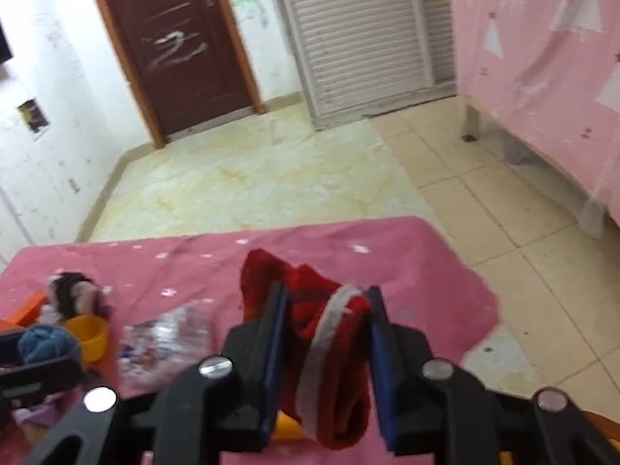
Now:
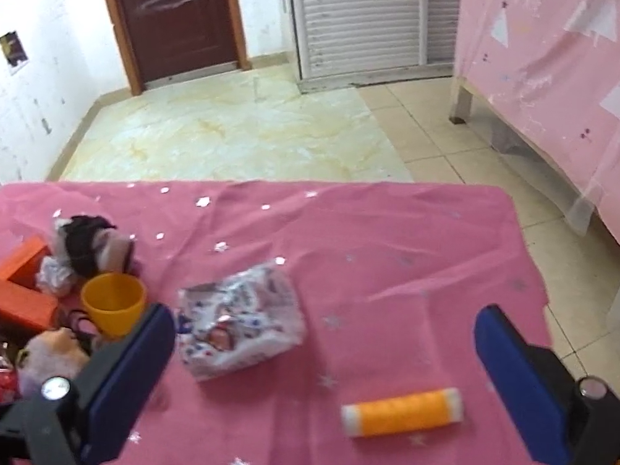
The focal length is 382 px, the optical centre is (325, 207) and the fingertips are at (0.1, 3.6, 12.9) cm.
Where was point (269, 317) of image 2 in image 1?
[179, 345]
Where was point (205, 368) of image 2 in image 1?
[135, 383]
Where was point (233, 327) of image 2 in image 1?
[154, 352]
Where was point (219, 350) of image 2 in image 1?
[145, 369]
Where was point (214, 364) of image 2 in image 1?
[141, 380]
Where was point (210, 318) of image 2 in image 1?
[144, 346]
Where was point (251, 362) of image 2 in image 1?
[166, 378]
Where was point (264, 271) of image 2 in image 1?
[186, 310]
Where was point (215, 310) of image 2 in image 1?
[146, 340]
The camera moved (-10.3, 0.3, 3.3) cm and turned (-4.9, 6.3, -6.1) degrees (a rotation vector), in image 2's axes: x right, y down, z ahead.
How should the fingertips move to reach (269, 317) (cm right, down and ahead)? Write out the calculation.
In image 1: (179, 345)
Lens distortion: too large to triangulate
Estimated depth ≈ 19.6 cm
Right of the camera ≈ -3.0 cm
Down from the camera ≈ 5.8 cm
Offset = (right, down, depth) − fingertips = (-3.0, 5.8, 19.6) − (0.1, 3.6, 12.9) = (-3.1, 2.2, 6.7) cm
Would closing now pinch that exact spot? no
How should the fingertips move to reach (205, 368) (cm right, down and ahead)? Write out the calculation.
In image 1: (135, 383)
Lens distortion: too large to triangulate
Estimated depth ≈ 18.2 cm
Right of the camera ≈ -6.3 cm
Down from the camera ≈ 8.5 cm
Offset = (right, down, depth) − fingertips = (-6.3, 8.5, 18.2) − (0.1, 3.6, 12.9) = (-6.4, 4.9, 5.3) cm
Would closing now pinch that exact spot? no
